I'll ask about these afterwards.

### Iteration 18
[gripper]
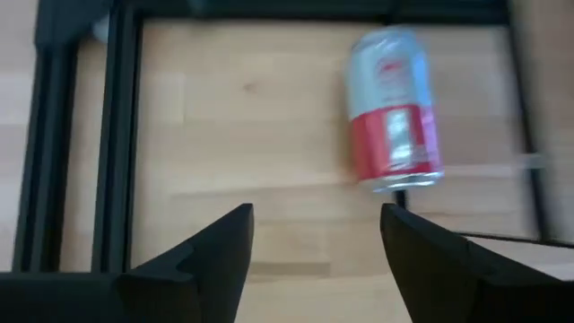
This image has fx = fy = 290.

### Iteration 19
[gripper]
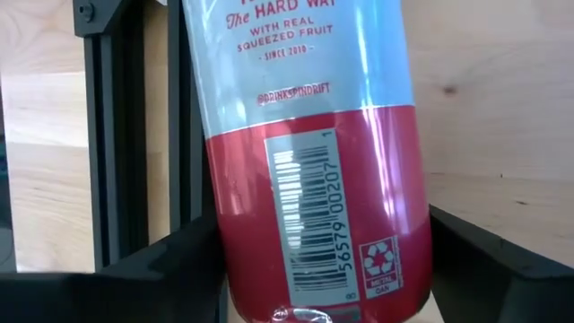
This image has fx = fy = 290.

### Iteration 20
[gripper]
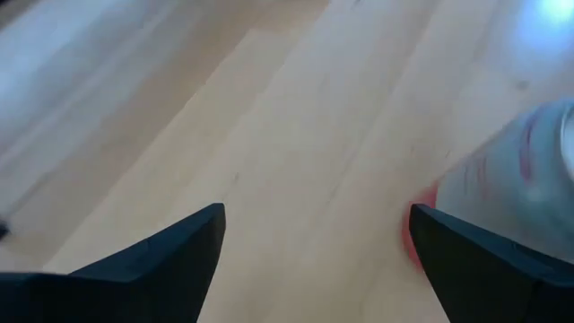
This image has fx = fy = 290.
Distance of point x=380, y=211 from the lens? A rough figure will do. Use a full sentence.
From the viewpoint of this photo, point x=380, y=211 is 20 cm away.
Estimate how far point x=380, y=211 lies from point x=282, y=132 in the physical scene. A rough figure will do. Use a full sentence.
The distance separating point x=282, y=132 and point x=380, y=211 is roughly 9 cm.
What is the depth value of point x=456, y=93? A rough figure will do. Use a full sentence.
The depth of point x=456, y=93 is 24 cm.
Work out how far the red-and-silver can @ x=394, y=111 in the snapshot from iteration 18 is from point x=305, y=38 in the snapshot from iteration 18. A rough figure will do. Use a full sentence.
Going straight from the red-and-silver can @ x=394, y=111 in the snapshot from iteration 18 to point x=305, y=38 in the snapshot from iteration 18 covers 12 cm.
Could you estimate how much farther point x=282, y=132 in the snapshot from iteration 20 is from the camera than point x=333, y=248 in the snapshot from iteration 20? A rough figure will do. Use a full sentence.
Point x=282, y=132 in the snapshot from iteration 20 is more remote from the camera than point x=333, y=248 in the snapshot from iteration 20 by 3 cm.
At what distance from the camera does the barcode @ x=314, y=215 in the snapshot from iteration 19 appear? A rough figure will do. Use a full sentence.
The camera sees the barcode @ x=314, y=215 in the snapshot from iteration 19 at a depth of 7 cm.
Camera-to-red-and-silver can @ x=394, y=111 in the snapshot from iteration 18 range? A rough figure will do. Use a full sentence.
The red-and-silver can @ x=394, y=111 in the snapshot from iteration 18 has a depth from the camera of 23 cm.
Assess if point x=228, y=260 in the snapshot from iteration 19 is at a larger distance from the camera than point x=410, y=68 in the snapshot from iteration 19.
no
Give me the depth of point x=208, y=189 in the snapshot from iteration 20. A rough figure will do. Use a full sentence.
Point x=208, y=189 in the snapshot from iteration 20 is at a depth of 21 cm.
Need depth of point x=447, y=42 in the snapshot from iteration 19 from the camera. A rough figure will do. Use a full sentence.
Looking through the camera, point x=447, y=42 in the snapshot from iteration 19 is about 11 cm away.
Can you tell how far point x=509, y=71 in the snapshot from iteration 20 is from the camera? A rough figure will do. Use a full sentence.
The range from the camera to point x=509, y=71 in the snapshot from iteration 20 is 24 cm.
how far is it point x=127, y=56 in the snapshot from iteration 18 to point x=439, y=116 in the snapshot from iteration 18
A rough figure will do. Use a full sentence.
The distance of point x=127, y=56 in the snapshot from iteration 18 from point x=439, y=116 in the snapshot from iteration 18 is about 29 cm.
